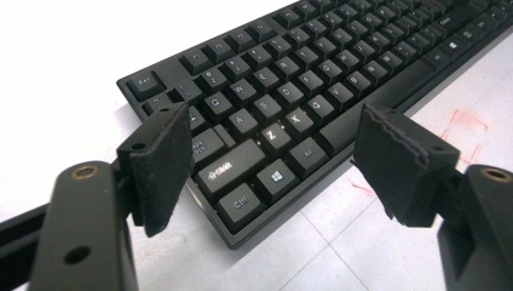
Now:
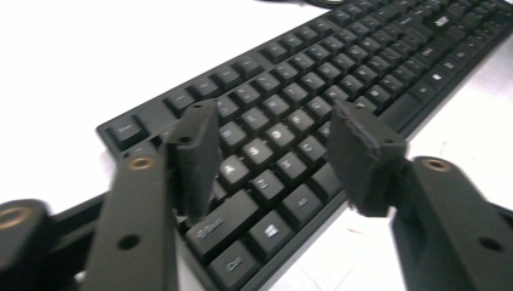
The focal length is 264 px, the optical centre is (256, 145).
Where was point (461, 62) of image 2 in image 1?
[481, 32]
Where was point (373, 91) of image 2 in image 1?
[385, 57]
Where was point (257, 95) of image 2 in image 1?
[269, 56]
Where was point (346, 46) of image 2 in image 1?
[361, 14]
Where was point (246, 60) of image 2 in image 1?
[260, 24]
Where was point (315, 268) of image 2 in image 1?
[318, 217]
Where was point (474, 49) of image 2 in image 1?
[497, 19]
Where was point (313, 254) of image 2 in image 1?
[317, 204]
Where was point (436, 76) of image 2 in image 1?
[452, 45]
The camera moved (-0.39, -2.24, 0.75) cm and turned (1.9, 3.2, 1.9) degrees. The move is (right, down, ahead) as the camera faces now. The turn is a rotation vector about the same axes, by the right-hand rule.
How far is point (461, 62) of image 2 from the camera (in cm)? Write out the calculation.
Same point in image 1: (481, 32)
Lens distortion: small
Corrected for the turn = (481, 32) rotated by (-1.9, -3.2, -1.9) degrees = (450, 40)
Parallax in y = 40 - 62 = -22 px
Pixels from centre = 40 - 145 = -105 px
Depth = (focal length × move down - pixels from centre × move ahead) / parallax = (264 × (-2.24) - (-105) × 0.75) / (-22) = (-591.36 - (-78.75)) / (-22) = -512.61 / (-22) = 23.3 cm
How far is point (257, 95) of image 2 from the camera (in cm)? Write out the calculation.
Same point in image 1: (269, 56)
Lens distortion: small
Corrected for the turn = (269, 56) rotated by (-1.9, -3.2, -1.9) degrees = (251, 66)
Parallax in y = 66 - 95 = -29 px
Pixels from centre = 66 - 145 = -79 px
Depth = (focal length × move down - pixels from centre × move ahead) / parallax = (264 × (-2.24) - (-79) × 0.75) / (-29) = (-591.36 - (-59.25)) / (-29) = -532.11 / (-29) = 18.3 cm
